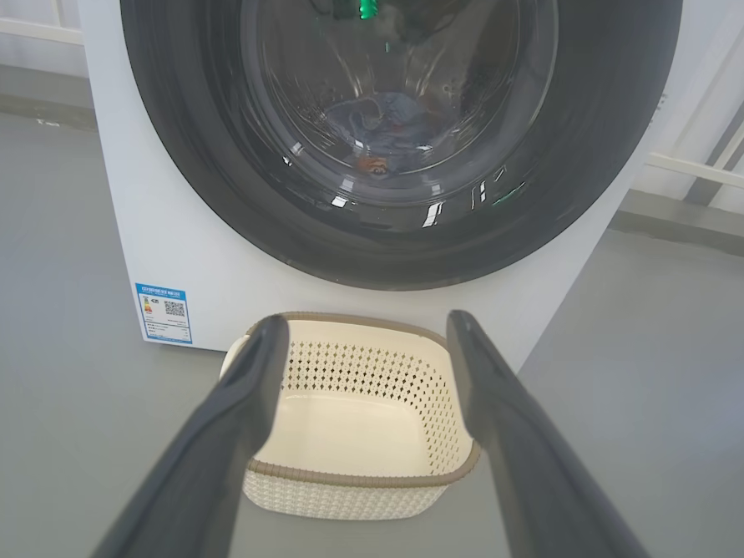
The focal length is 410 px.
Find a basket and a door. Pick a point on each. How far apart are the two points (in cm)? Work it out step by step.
Basket: at (355, 494), depth ≈ 38.8 cm
Door: at (622, 126), depth ≈ 37.1 cm
Gap across the image ≈ 42.8 cm
Depth gap = 38.8 − 37.1 = 1.7 cm
Total distance = √(gap across the image² + depth gap²) = √(42.8² + 1.7²) = 42.8 cm
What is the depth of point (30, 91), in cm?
98.7
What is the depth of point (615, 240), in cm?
125.5
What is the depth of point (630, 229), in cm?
135.9
